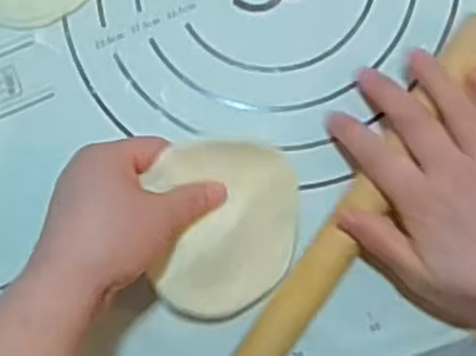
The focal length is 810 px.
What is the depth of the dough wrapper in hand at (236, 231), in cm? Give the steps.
Edges: (219, 139), (219, 320)
True size ≈ 10.5 cm
Size in the image = 320 - 139 = 181 px
Depth = focal length · true size / size in the image = 810 · 10.5 / 181 = 47.0 cm
